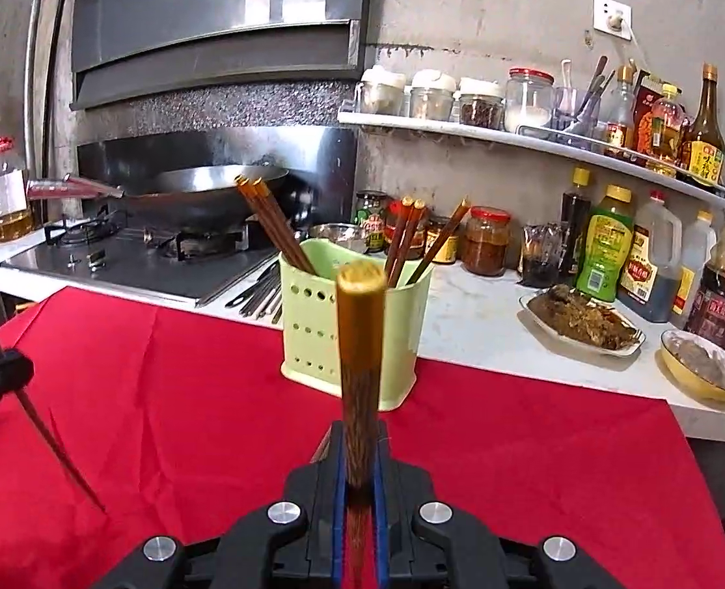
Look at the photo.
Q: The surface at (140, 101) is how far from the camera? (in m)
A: 0.909
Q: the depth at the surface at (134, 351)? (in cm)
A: 44.8
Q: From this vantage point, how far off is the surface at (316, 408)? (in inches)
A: 15.3
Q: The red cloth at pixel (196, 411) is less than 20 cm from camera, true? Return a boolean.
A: False
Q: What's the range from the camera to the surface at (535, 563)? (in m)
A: 0.055
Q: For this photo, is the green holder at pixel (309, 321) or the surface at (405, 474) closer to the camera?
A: surface at (405, 474)
